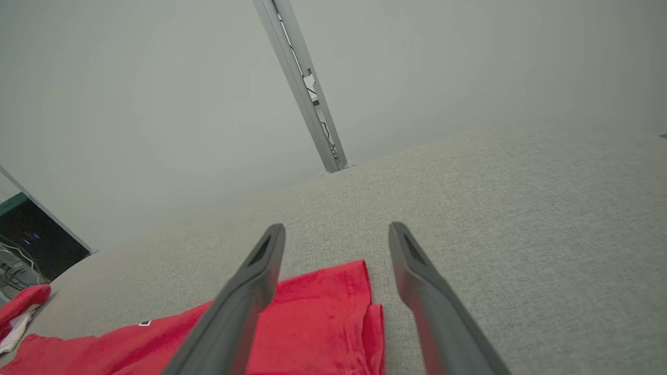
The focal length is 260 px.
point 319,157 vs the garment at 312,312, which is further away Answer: Point 319,157.
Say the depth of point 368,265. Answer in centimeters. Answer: 22.7 cm.
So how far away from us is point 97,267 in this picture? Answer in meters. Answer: 0.467 m.
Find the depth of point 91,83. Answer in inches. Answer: 24.9 in.
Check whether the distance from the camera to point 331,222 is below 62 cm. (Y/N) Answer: Y.
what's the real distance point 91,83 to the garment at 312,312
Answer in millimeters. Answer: 848 mm.
